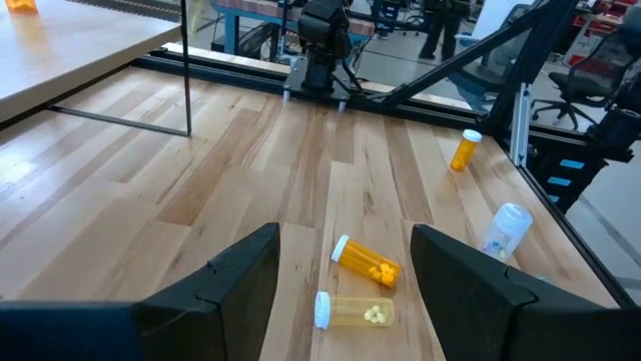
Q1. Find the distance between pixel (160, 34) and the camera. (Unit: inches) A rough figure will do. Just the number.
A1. 13

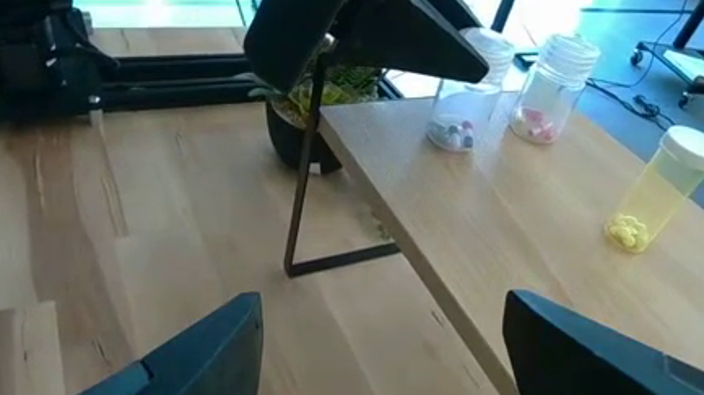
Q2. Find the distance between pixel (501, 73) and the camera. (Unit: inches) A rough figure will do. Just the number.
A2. 11

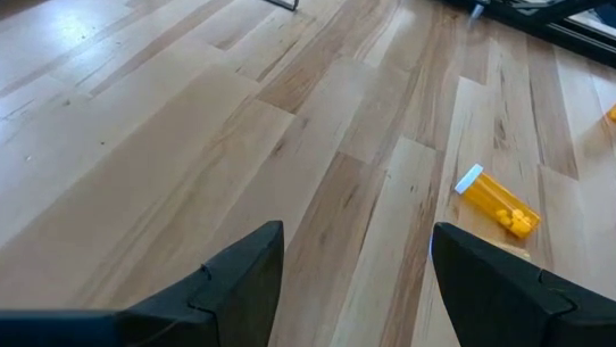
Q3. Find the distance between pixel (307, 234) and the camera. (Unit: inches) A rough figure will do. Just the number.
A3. 10

